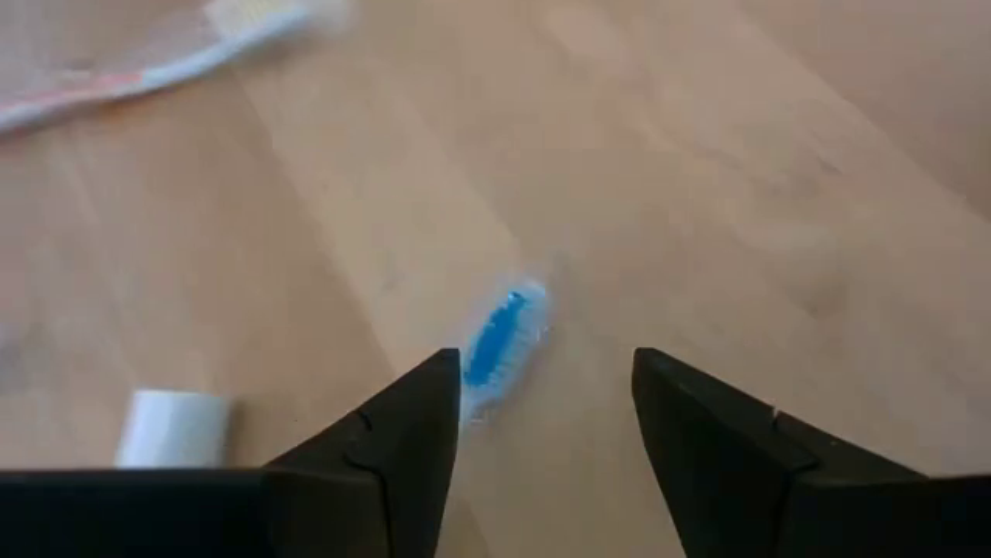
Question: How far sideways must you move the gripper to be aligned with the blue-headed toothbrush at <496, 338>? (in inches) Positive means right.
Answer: -0.4

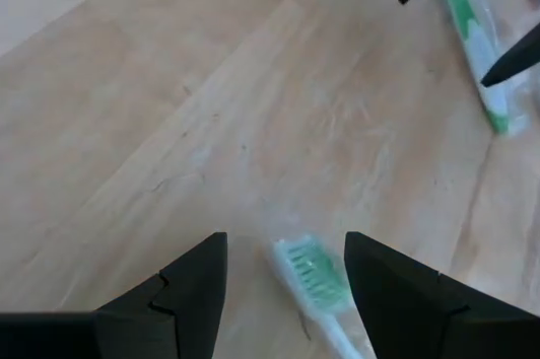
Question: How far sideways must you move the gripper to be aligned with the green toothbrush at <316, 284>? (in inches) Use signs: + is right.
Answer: 0.4

